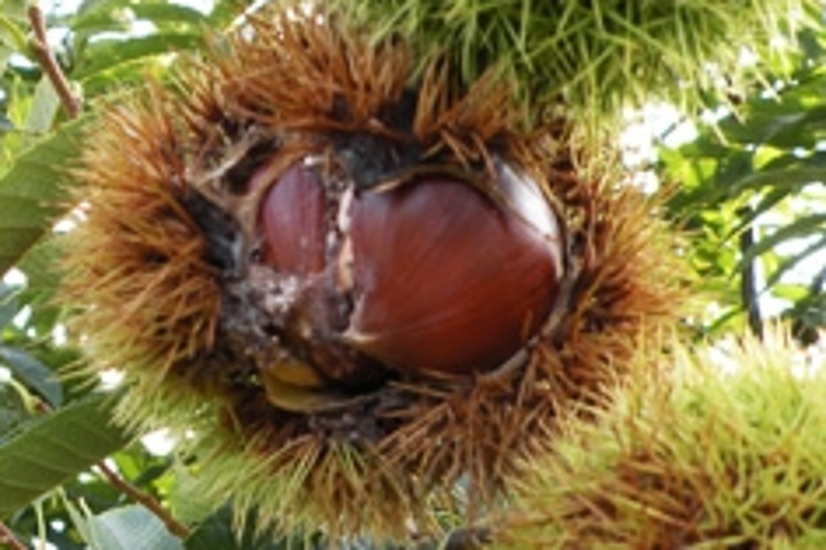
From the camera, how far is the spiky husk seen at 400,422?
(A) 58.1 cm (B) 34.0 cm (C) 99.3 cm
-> (B)
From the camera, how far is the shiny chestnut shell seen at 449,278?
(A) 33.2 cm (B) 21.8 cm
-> (A)
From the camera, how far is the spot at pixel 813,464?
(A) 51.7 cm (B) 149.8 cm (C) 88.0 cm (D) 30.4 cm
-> (D)
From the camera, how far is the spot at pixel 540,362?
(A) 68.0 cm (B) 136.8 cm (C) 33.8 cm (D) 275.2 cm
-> (C)
